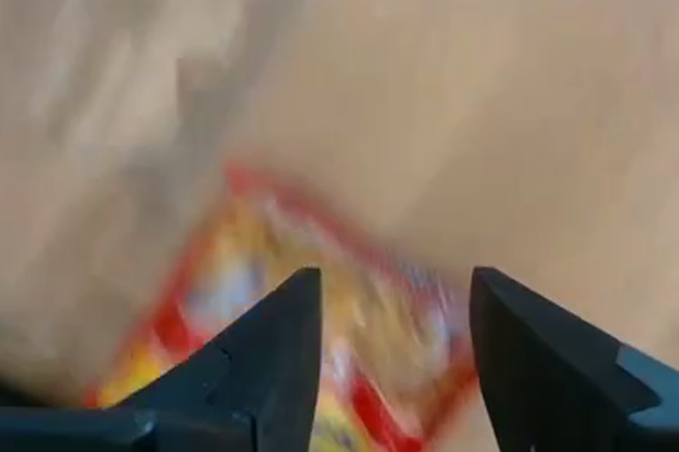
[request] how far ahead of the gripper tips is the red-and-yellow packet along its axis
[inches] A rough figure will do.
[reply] 4 inches
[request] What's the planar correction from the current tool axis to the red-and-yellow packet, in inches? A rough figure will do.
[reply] right by 0 inches, down by 3 inches
